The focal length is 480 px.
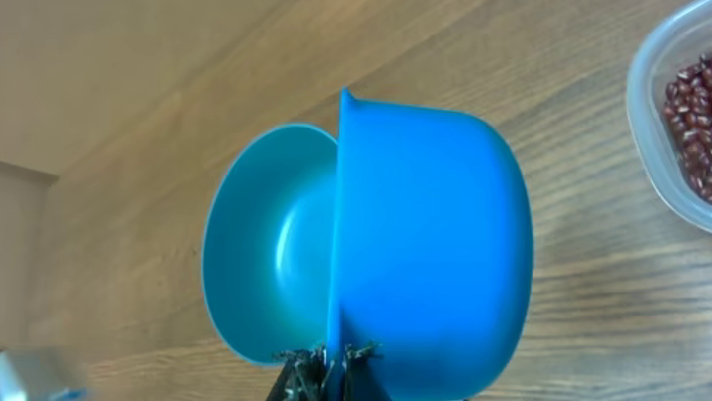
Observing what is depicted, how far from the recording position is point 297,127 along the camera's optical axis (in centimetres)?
33.1

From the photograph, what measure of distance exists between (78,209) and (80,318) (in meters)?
0.203

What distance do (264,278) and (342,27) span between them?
26.7cm

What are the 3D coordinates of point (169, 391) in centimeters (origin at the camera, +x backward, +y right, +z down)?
(-53.6, -21.4, 21.9)

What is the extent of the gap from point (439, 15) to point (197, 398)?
1.482 ft

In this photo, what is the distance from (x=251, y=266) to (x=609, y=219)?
266mm

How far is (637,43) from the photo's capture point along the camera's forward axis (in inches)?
12.04

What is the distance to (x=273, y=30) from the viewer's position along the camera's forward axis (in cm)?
56.3

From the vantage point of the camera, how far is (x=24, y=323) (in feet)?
2.835

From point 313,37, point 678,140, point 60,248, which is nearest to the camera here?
point 678,140

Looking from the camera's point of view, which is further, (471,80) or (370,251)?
(471,80)

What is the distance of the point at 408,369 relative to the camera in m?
0.098

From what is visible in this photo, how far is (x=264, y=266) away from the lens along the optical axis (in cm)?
40.0

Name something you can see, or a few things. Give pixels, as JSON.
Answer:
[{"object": "clear tub", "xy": [652, 146]}]

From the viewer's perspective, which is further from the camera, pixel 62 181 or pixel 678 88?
pixel 62 181

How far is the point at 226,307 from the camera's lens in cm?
36.1

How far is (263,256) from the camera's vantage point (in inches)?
15.82

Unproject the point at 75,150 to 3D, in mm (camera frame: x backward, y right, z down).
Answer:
(-825, -497, -89)
